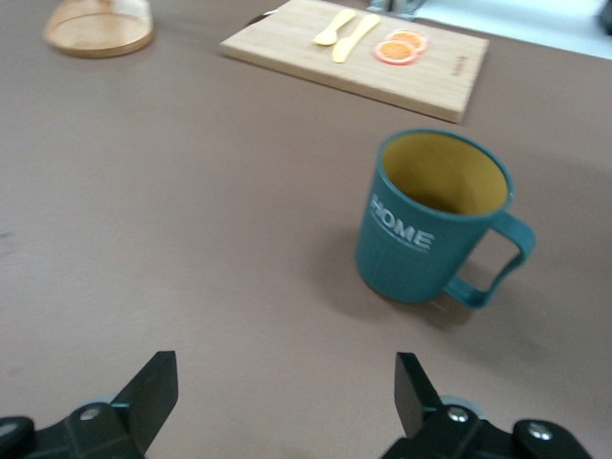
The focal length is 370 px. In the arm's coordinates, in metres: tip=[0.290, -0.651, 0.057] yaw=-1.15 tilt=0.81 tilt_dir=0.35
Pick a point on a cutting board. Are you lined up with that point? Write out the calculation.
Cutting board: pixel (432, 86)
Going straight down, the gripper lands at: (284, 417)
Gap right in the image ≈ 0.171 m
Gap up in the image ≈ 0.377 m
Image right, in the arm's axes = (cos(yaw), sin(yaw)) = (cos(-1.15), sin(-1.15)) = (0.408, -0.913)
Image up, in the arm's axes = (-sin(yaw), cos(yaw)) = (0.913, 0.408)
Move = gap right × image right + gap up × image up = 0.171 × (0.408, -0.913) + 0.377 × (0.913, 0.408) = (0.414, -0.002) m
Goal = tip + move = (0.290, -0.651) + (0.414, -0.002) = (0.704, -0.653) m
Distance to move = √(0.414² + (-0.002)²) = 0.414 m
Lined up (within 0.02 m)? 0.414 ≥ 0.02, so no
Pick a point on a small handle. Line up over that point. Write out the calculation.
Small handle: pixel (507, 225)
Going straight down, the gripper lands at: (284, 417)
Gap right in the image ≈ 0.123 m
Gap up in the image ≈ 0.080 m
Image right, in the arm's axes = (cos(yaw), sin(yaw)) = (cos(-1.15), sin(-1.15)) = (0.408, -0.913)
Image up, in the arm's axes = (-sin(yaw), cos(yaw)) = (0.913, 0.408)
Move = gap right × image right + gap up × image up = 0.123 × (0.408, -0.913) + 0.080 × (0.913, 0.408) = (0.123, -0.080) m
Goal = tip + move = (0.290, -0.651) + (0.123, -0.080) = (0.413, -0.731) m
Distance to move = √(0.123² + (-0.080)²) = 0.147 m
Already lined up (within 0.02 m)? 0.147 ≥ 0.02, so no
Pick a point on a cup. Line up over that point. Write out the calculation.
Cup: pixel (441, 191)
Going straight down, the gripper lands at: (284, 417)
Gap right in the image ≈ 0.109 m
Gap up in the image ≈ 0.138 m
Image right, in the arm's axes = (cos(yaw), sin(yaw)) = (cos(-1.15), sin(-1.15)) = (0.408, -0.913)
Image up, in the arm's axes = (-sin(yaw), cos(yaw)) = (0.913, 0.408)
Move = gap right × image right + gap up × image up = 0.109 × (0.408, -0.913) + 0.138 × (0.913, 0.408) = (0.170, -0.043) m
Goal = tip + move = (0.290, -0.651) + (0.170, -0.043) = (0.460, -0.694) m
Distance to move = √(0.170² + (-0.043)²) = 0.175 m
Already lined up (within 0.02 m)? 0.175 ≥ 0.02, so no
